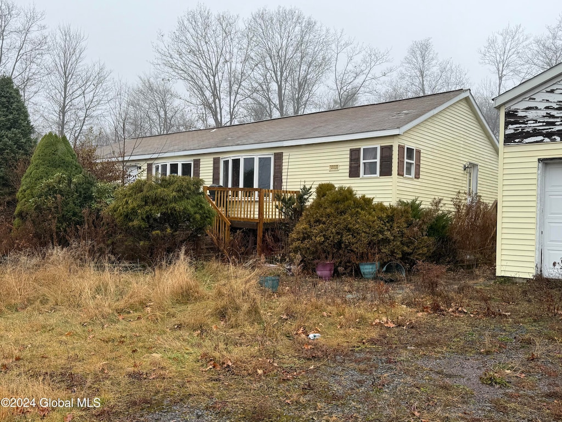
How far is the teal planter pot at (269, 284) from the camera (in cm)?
816.4
